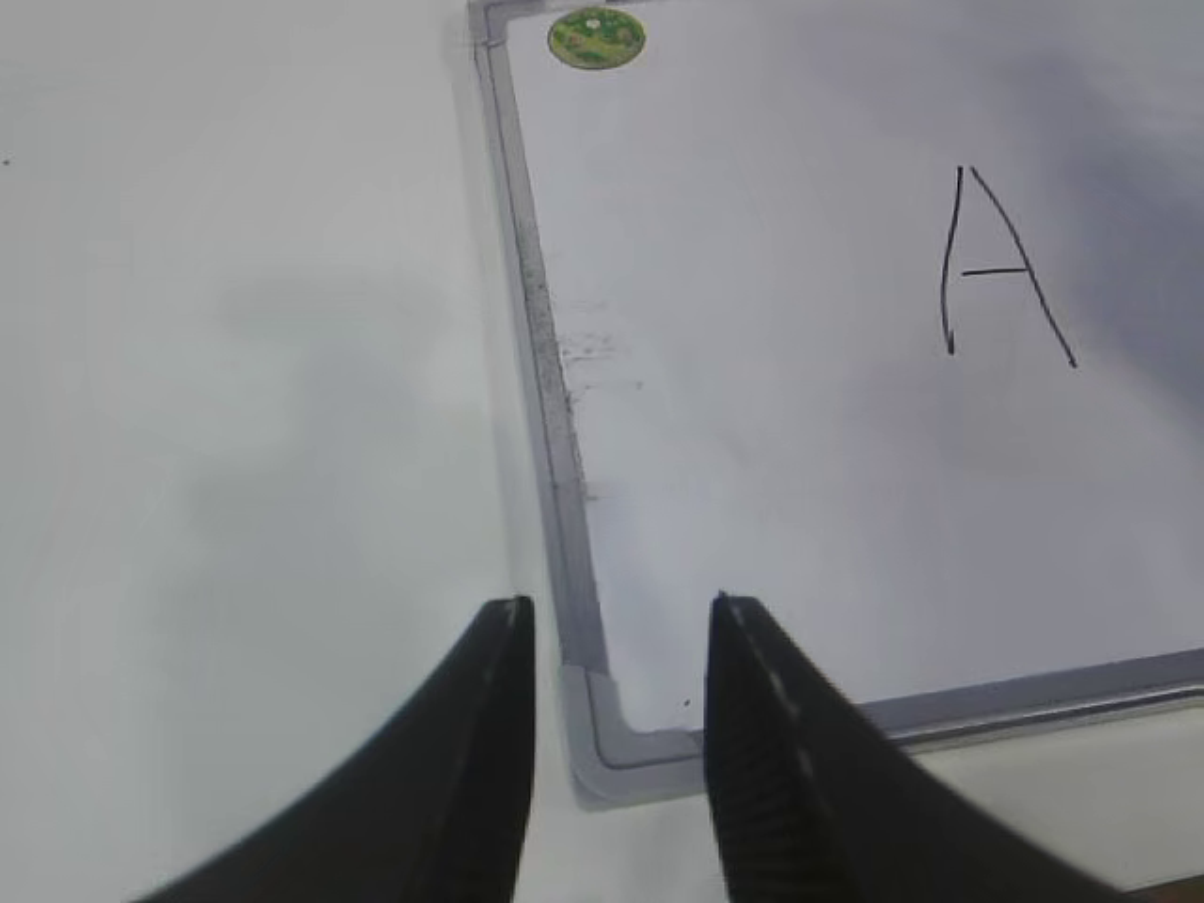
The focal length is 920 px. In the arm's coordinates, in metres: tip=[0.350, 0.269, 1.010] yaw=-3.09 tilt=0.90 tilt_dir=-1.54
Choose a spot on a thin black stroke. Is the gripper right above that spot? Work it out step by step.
Thin black stroke: at (975, 174)
Where the gripper would land: (585, 851)
Error right in the picture ≈ 0.192 m
Error up in the picture ≈ 0.320 m
Picture right, in the arm's axes = (cos(yaw), sin(yaw)) = (cos(-3.09), sin(-3.09)) = (-0.999, -0.052)
Picture up, in the arm's axes = (-sin(yaw), cos(yaw)) = (0.052, -0.999)
Move = error right * picture right + error up * picture up = 0.192 * (-0.999, -0.052) + 0.320 * (0.052, -0.999) = (-0.175, -0.330) m
Goal = tip + move = (0.350, 0.269) + (-0.175, -0.330) = (0.175, -0.061) m
Distance to move = sqrt((-0.175)^2 + (-0.330)^2) = 0.374 m
Lined up (within 0.02 m)? 0.374 >= 0.02, so no
